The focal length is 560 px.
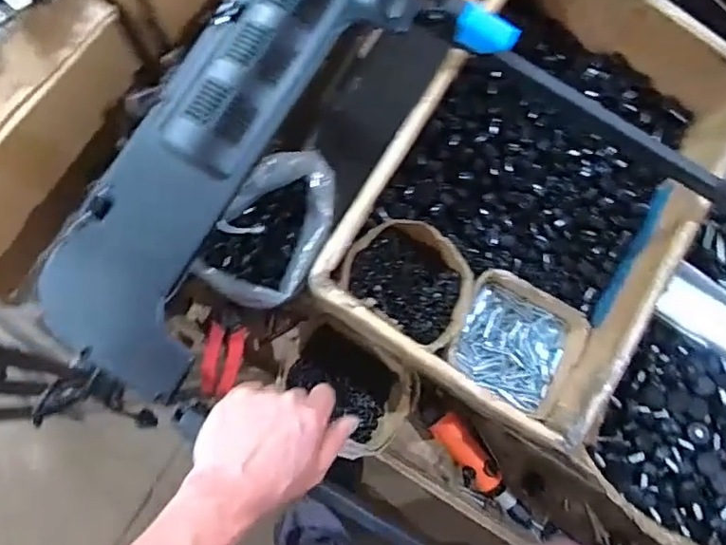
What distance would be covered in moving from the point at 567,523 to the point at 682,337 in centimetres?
31.1

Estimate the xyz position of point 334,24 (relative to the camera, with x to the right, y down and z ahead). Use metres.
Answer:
(-0.029, -0.251, 0.554)

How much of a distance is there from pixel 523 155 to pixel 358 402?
0.410 m

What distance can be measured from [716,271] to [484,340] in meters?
0.337

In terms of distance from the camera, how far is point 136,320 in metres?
0.543

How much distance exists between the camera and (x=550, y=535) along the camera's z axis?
79.7cm

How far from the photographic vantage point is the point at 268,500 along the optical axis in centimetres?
46.5

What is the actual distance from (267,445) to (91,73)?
443 millimetres

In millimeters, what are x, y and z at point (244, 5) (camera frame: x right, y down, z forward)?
(-120, -271, 554)

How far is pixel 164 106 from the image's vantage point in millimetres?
533

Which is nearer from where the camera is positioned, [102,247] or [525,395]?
[102,247]

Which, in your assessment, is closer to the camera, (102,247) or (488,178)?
(102,247)

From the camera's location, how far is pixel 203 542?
0.420 metres

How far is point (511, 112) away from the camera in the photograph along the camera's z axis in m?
0.810

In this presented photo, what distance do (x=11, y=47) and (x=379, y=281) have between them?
0.479 metres

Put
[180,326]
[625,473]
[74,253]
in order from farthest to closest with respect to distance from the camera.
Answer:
1. [180,326]
2. [625,473]
3. [74,253]

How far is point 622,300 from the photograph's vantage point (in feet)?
2.283

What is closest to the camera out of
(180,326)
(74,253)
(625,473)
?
(74,253)

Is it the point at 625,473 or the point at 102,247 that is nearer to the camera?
the point at 102,247

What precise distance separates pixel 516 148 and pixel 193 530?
0.588 meters

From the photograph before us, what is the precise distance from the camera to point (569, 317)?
71.5cm

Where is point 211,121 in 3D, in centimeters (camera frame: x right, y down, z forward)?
(-14.7, -14.8, 53.7)

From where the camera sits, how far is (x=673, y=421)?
0.725 metres
